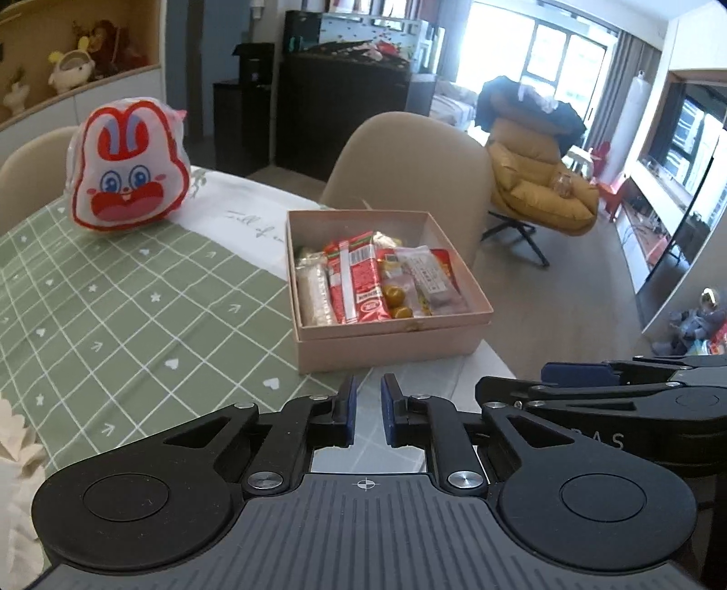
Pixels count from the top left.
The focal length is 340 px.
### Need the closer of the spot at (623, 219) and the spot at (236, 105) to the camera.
The spot at (236, 105).

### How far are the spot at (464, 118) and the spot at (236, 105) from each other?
2.70 metres.

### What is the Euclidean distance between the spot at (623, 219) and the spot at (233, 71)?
3.90 metres.

